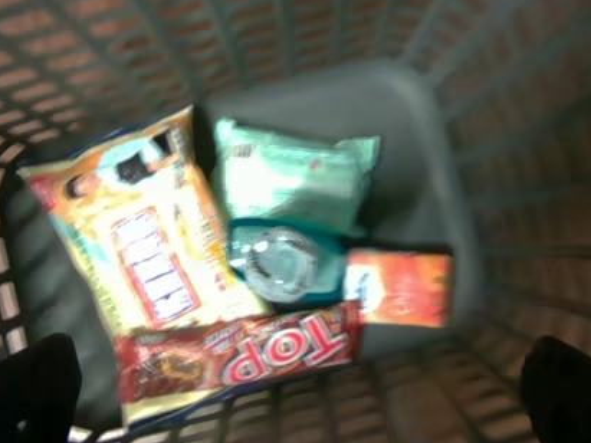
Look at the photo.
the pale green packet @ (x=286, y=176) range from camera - 35.5 centimeters
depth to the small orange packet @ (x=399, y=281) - 34.9 centimeters
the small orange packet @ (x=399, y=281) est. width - 5.3 centimeters
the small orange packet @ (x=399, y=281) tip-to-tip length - 7.9 centimeters
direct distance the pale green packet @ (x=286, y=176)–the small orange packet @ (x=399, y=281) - 11.5 centimeters
